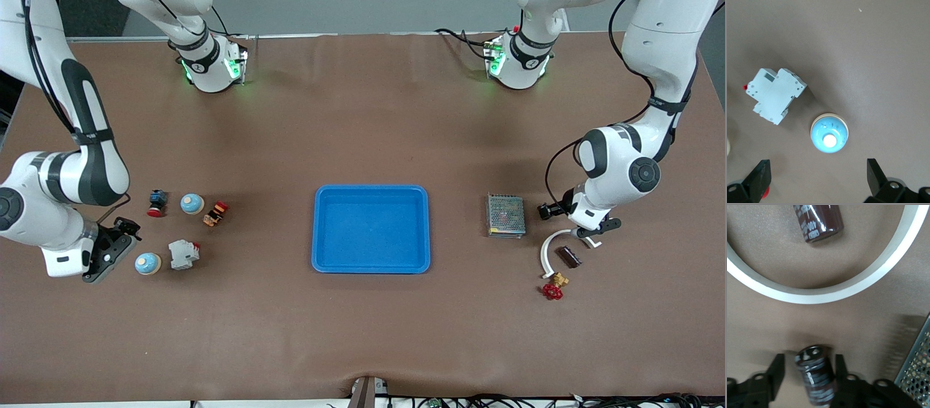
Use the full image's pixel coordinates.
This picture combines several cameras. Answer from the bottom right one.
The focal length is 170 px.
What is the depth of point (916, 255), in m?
0.141
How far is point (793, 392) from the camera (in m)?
0.175
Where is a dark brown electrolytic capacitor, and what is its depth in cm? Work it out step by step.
Location: (815, 375)
Edges: (803, 379), (833, 373)
Size in pixels = √((833 - 803)² + (379 - 373)²) = 31 px
Real size ≈ 2.7 cm
Depth = focal length × real size / size in pixels = 170 × 2.7 / 31 = 14.8 cm
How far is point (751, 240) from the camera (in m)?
0.136
